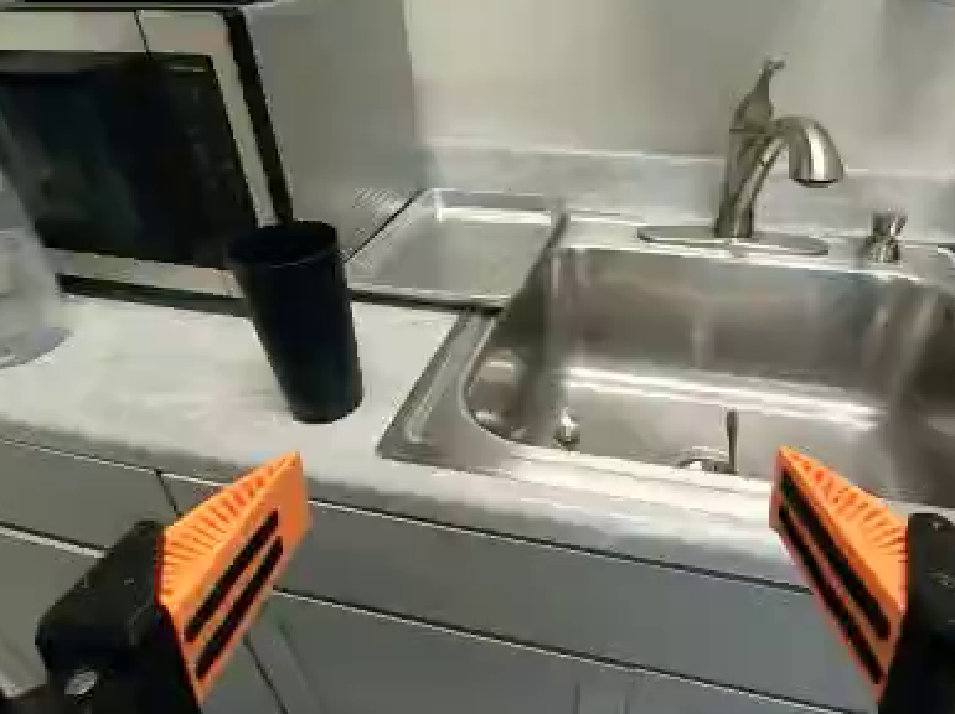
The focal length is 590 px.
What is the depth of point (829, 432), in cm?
82.6
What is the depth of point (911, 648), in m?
0.114
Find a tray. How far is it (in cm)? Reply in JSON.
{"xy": [457, 249], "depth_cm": 83.7}
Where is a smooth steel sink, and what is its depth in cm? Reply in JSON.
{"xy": [760, 363], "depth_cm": 86.8}
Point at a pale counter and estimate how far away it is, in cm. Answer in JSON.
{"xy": [167, 405], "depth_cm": 56.9}
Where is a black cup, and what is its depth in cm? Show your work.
Position in the image: (301, 335)
Edges: (278, 227), (326, 422)
Span in pixels = √((326 − 278)² + (422 − 227)²) = 201 px
True span ≈ 17.9 cm
Depth = focal length × true span / span in pixels = 590 × 17.9 / 201 = 52.5 cm
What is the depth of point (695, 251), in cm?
82.9
